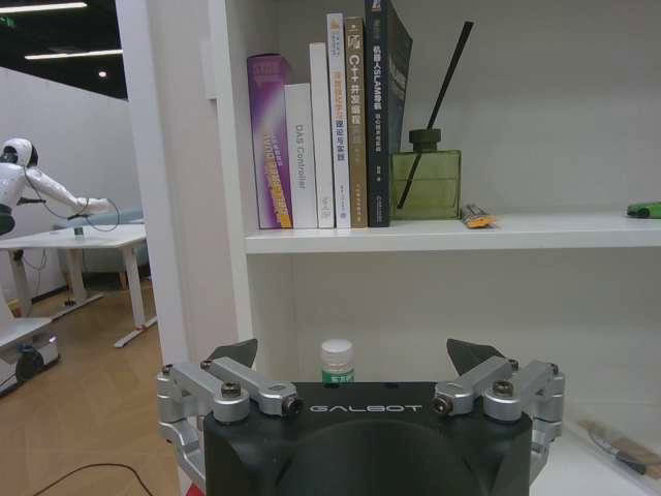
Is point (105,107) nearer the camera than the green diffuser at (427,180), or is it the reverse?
green diffuser at (427,180)
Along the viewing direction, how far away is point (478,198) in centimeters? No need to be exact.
65
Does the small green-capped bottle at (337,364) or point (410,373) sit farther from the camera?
point (410,373)
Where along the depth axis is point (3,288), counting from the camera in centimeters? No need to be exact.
324
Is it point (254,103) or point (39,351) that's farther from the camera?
point (39,351)
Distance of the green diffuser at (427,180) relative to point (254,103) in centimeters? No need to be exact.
23
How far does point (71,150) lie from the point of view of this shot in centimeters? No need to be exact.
409
